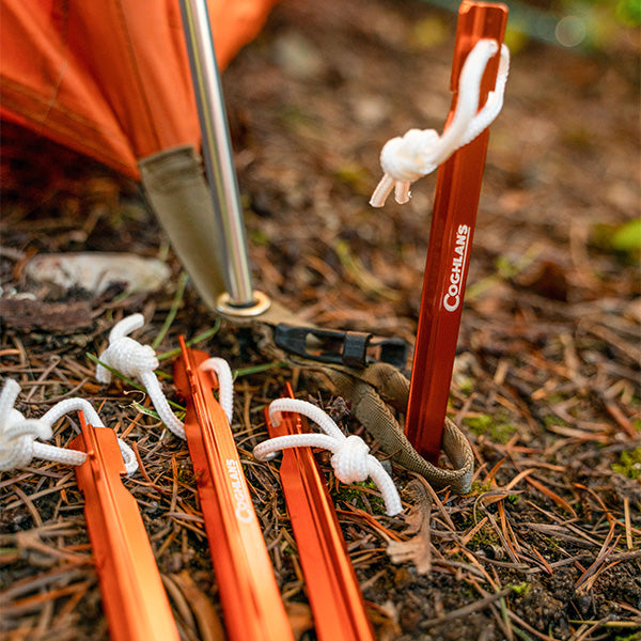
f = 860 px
greater camera distance (the white nylon cord seen at x=455, y=137, the metal grommet seen at x=244, y=310): the metal grommet
greater camera distance (the v-shaped stake seen at x=230, y=512, the black buckle seen at x=340, y=346): the black buckle
greater camera distance (the spot at pixel x=566, y=442, the spot at pixel x=93, y=458): the spot at pixel x=566, y=442
depth to the spot at pixel x=413, y=495: 27.5 centimeters
the spot at pixel x=28, y=319 depth estimate: 30.9 centimeters
the black buckle seen at x=340, y=346 → the white nylon cord seen at x=455, y=137 length: 10.0 centimeters
